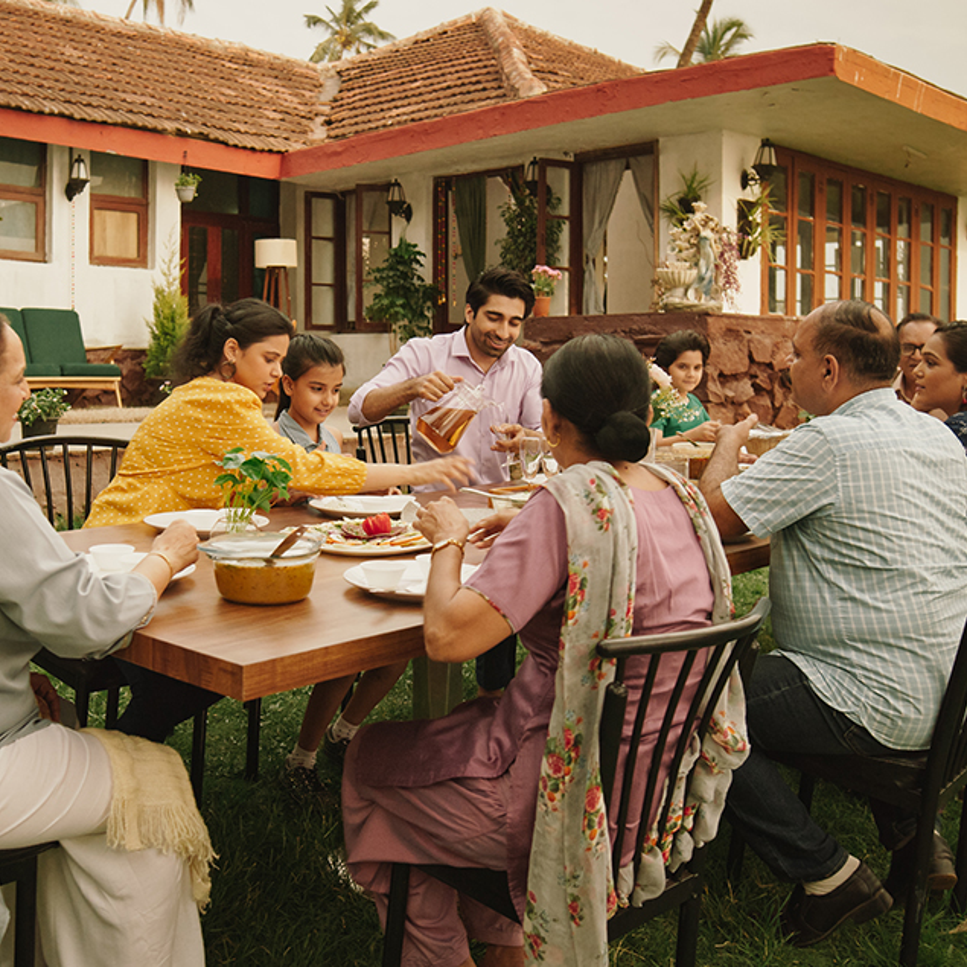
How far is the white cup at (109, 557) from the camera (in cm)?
191.0
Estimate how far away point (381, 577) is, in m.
1.807
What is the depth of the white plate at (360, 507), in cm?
269.9
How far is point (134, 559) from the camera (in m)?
1.891
